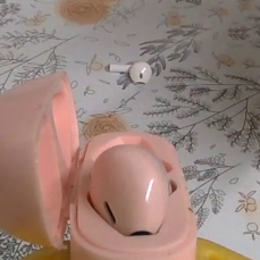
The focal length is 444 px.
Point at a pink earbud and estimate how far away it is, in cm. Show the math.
Pixel: (134, 188)
Endpoints: (130, 146), (130, 235)
Span in the image = 235 - 146 = 89 px
Physical span: about 1.4 cm
Distance from the camera = focal length * physical span / span in the image = 444 * 1.4 / 89 = 7.0 cm
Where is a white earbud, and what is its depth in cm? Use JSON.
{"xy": [136, 69], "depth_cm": 31.5}
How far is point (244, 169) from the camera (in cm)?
26.6
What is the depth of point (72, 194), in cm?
7.6
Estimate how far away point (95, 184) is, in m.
0.070
